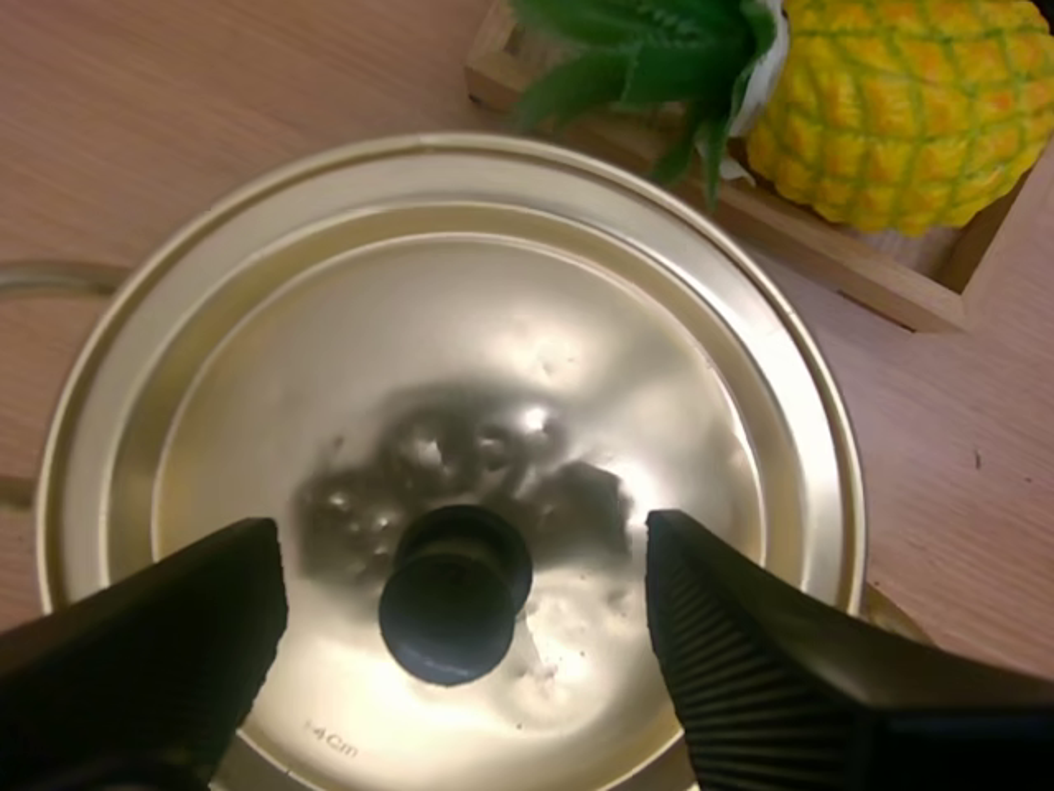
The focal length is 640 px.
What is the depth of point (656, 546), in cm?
11.7
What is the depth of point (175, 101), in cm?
19.0
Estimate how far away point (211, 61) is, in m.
0.189
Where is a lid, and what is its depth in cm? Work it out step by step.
Pixel: (407, 328)
Edge pixels: (46, 462), (857, 462)
Span in pixels = 857 - 46 = 811 px
Actual span ≈ 16.5 cm
Distance from the camera = focal length · actual span / span in pixels = 640 · 16.5 / 811 = 13.0 cm
